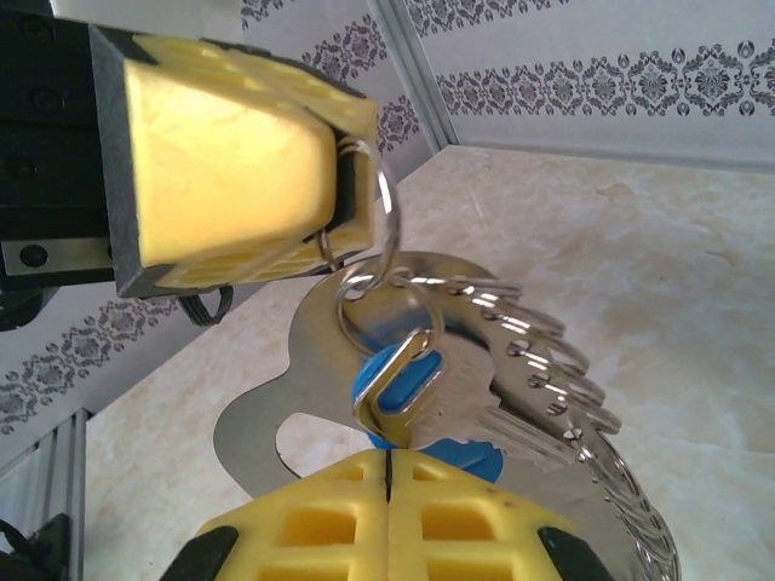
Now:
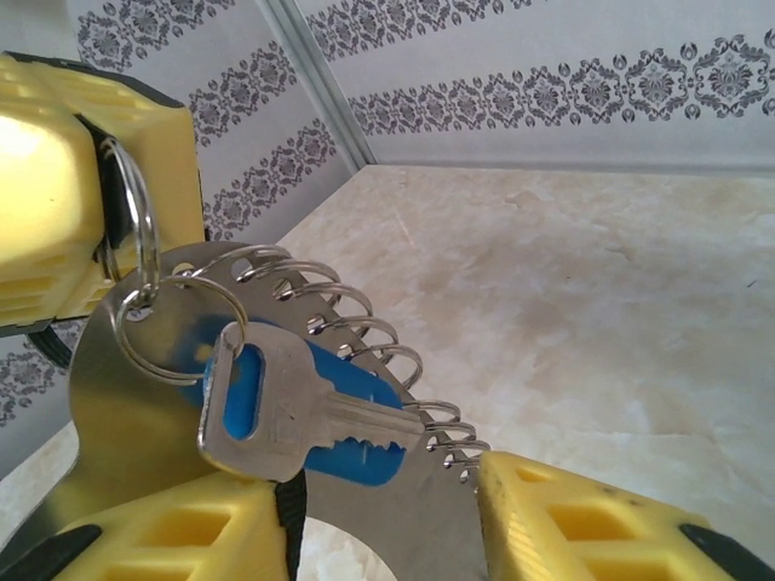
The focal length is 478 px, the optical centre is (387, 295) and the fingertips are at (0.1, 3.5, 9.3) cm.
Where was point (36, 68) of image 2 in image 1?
[237, 56]
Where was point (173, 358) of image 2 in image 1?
[362, 336]
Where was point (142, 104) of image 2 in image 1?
[336, 95]
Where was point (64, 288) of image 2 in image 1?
[259, 261]
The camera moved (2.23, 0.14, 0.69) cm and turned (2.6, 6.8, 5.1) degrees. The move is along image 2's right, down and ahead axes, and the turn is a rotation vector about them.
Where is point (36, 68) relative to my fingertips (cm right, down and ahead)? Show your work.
In image 1: (237, 56)
Lens distortion: small
With the camera's turn undone = (237, 56) rotated by (-2.6, -6.8, -5.1) degrees = (155, 89)
Shift in x = 155 - 36 = 119 px
Pixels from centre = 155 - 387 = -232 px
Depth = (focal length × move right - pixels from centre × move ahead) / shift = (478 × 2.23 - (-232) × 0.69) / 119 = (1065.94 - (-160.08)) / 119 = 1226.02 / 119 = 10.3 cm
Right of the camera ≈ -7.7 cm
Down from the camera ≈ -5.0 cm
Offset = (right, down, depth) - fingertips = (-7.7, -5.0, 10.3) - (0.1, 3.5, 9.3) = (-7.8, -8.5, 1.0) cm
Between the fingers? no
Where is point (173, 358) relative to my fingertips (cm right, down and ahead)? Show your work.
In image 1: (362, 336)
Lens distortion: small
With the camera's turn undone = (362, 336) rotated by (-2.6, -6.8, -5.1) degrees = (309, 363)
Shift in x = 309 - 173 = 136 px
Pixels from centre = 309 - 387 = -78 px
Depth = (focal length × move right - pixels from centre × move ahead) / shift = (478 × 2.23 - (-78) × 0.69) / 136 = (1065.94 - (-53.82)) / 136 = 1119.76 / 136 = 8.2 cm
Right of the camera = (x - centre x) × depth / focal length = (173 - 387) × 8.2 / 478 = -3.7 cm
Down from the camera = (y - centre y) × depth / focal length = (358 - 295) × 8.2 / 478 = 1.1 cm
Offset = (right, down, depth) - fingertips = (-3.7, 1.1, 8.2) - (0.1, 3.5, 9.3) = (-3.8, -2.4, -1.1) cm
Between the fingers? no
